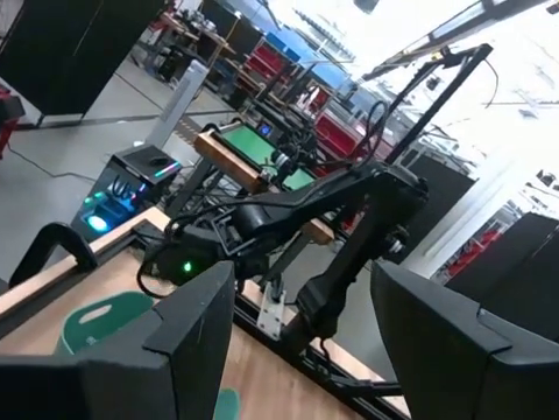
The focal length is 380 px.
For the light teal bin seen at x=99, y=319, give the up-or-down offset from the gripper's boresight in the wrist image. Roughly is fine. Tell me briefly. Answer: Roughly 222 millimetres down.
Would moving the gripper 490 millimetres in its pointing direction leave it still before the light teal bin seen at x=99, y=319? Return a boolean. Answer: false
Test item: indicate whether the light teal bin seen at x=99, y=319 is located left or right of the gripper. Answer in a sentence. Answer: That's left.
